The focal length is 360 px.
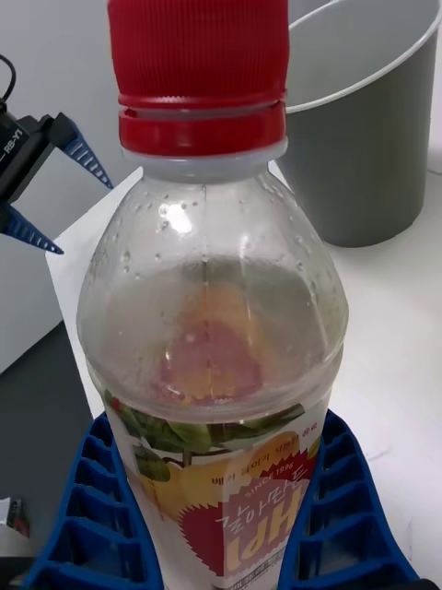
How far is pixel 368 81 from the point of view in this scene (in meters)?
0.298

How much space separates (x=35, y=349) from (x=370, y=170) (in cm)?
210.7

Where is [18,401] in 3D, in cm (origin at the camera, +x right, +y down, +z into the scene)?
(-103.7, 54.2, 187.5)

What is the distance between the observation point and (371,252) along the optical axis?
478mm

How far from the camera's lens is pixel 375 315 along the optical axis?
1.398ft

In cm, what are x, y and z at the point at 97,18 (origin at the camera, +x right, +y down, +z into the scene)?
(-41.5, -96.4, 123.6)

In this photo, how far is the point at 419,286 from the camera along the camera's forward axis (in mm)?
420

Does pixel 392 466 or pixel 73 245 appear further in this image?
pixel 73 245

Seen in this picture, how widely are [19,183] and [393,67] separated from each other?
43.4cm

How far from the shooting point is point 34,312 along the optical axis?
1928mm

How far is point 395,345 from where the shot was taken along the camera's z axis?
1.299 ft

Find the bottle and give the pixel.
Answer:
(216, 341)

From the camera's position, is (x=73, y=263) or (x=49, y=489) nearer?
(x=73, y=263)

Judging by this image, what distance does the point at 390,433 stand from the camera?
0.351 metres

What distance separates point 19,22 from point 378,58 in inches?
49.02

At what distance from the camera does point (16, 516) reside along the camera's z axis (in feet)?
4.819

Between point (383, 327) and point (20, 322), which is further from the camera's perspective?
point (20, 322)

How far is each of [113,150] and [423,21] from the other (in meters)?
1.374
